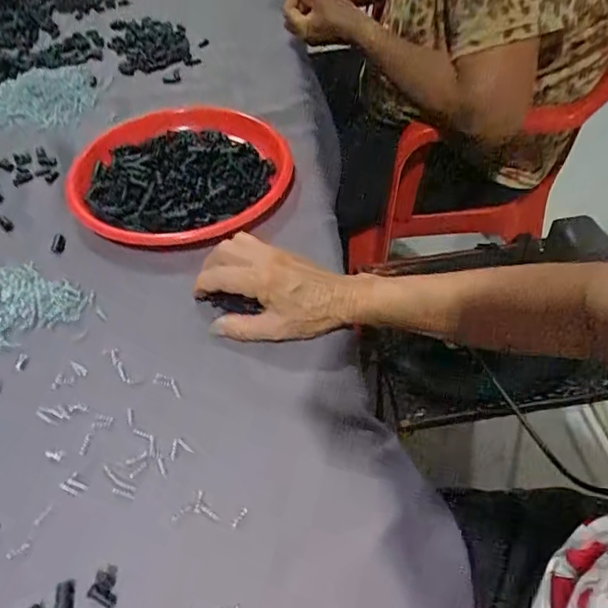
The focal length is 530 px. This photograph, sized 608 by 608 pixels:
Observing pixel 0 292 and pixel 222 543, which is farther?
pixel 0 292

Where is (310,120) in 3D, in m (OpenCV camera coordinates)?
(0.008, -0.215, 0.625)

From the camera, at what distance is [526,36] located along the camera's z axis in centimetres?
52.1

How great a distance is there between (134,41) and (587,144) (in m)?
0.63

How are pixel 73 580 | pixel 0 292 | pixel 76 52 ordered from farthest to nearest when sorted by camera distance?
pixel 76 52 → pixel 0 292 → pixel 73 580

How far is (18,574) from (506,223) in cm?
74.8

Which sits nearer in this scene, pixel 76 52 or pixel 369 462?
pixel 369 462

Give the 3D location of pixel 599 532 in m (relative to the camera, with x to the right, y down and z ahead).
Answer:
(0.214, 0.165, 0.385)

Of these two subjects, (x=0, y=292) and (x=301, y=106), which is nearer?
(x=0, y=292)

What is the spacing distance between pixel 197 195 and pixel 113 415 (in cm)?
22.6

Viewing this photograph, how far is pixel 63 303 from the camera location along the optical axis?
1.499ft

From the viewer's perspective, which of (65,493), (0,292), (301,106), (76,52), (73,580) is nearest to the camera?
(73,580)

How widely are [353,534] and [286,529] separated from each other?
4.2cm

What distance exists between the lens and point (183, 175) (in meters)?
0.52

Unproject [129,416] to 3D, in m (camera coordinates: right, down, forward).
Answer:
(-0.128, 0.082, 0.390)

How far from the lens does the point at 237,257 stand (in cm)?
43.2

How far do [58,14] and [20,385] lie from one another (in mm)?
689

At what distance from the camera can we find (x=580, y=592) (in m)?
0.35

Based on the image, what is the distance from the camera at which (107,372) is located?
417mm

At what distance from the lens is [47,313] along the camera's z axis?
1.477 ft

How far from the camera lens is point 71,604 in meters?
0.31

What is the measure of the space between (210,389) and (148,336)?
7.8 centimetres

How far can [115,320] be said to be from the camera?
44.7cm
